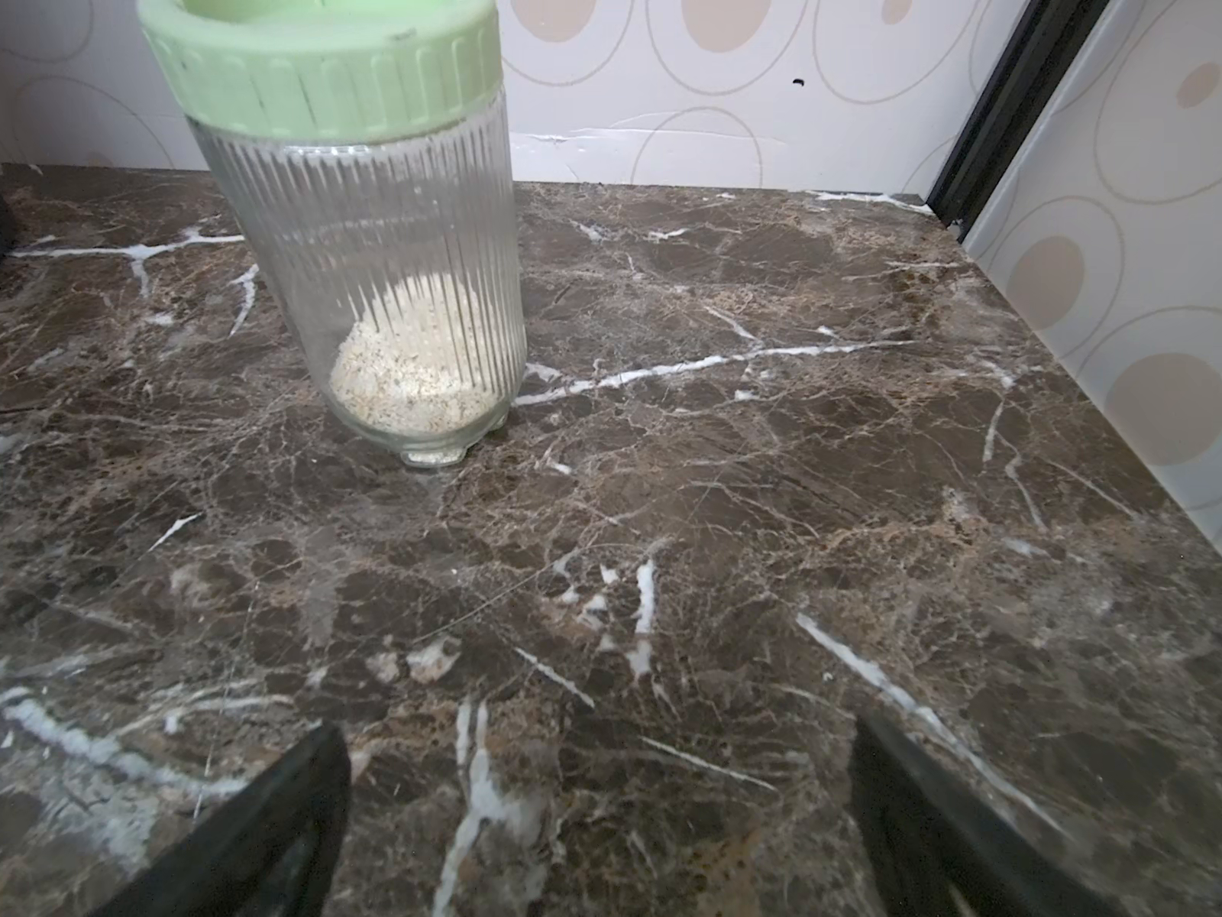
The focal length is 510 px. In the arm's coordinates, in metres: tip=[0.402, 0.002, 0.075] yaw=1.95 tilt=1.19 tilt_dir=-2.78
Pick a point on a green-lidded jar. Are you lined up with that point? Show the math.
Green-lidded jar: at (339, 100)
Going straight down, the gripper lands at: (591, 811)
Error right in the picture ≈ -0.058 m
Error up in the picture ≈ 0.096 m
Picture right, in the arm's axes = (cos(yaw), sin(yaw)) = (cos(1.95), sin(1.95)) = (-0.370, 0.929)
Picture up, in the arm's axes = (-sin(yaw), cos(yaw)) = (-0.929, -0.370)
Move = error right × picture right + error up × picture up = -0.058 × (-0.370, 0.929) + 0.096 × (-0.929, -0.370) = (-0.068, -0.089) m
Target = tip + move = (0.402, 0.002) + (-0.068, -0.089) = (0.334, -0.087) m
Length of the move = √((-0.068)² + (-0.089)²) = 0.112 m
Lined up (within 0.02 m)? 0.112 ≥ 0.02, so no
